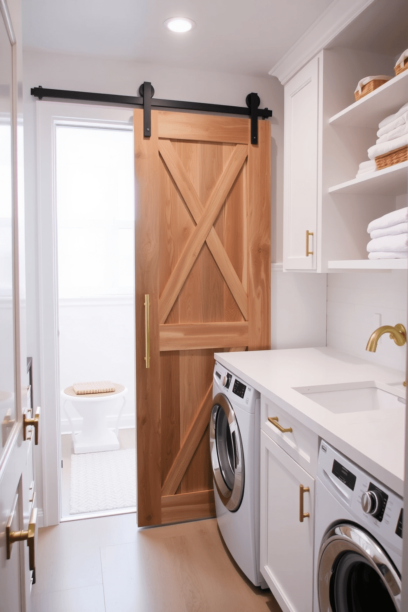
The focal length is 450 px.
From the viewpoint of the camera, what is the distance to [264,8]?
194 cm

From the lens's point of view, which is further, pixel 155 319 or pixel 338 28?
pixel 155 319

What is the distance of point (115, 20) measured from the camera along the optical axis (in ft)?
6.57

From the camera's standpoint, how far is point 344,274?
8.22ft

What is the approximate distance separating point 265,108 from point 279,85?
192 millimetres

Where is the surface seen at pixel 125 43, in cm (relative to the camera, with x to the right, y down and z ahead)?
(-39, -130, 222)

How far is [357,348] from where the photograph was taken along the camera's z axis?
2.40 meters

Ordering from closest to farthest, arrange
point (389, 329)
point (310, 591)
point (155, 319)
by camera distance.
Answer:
1. point (310, 591)
2. point (389, 329)
3. point (155, 319)

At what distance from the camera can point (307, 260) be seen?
7.14ft

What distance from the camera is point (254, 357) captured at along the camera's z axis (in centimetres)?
237

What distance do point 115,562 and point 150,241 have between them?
5.27 feet

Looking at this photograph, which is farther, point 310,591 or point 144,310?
point 144,310

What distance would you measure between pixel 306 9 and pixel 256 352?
1652mm

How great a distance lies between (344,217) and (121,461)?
2439mm

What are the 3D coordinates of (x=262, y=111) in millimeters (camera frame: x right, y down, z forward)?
(332, -1109, 2557)

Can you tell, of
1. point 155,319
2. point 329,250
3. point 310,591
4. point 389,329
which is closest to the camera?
point 310,591

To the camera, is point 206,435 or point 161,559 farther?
point 206,435

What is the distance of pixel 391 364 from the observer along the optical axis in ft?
6.84

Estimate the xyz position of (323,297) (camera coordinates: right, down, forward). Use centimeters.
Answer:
(73, -5, 271)

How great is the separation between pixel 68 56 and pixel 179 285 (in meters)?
1.33

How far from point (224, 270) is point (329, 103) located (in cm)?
98

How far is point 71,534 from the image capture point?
94.3 inches

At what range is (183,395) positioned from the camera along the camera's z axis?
8.30 ft
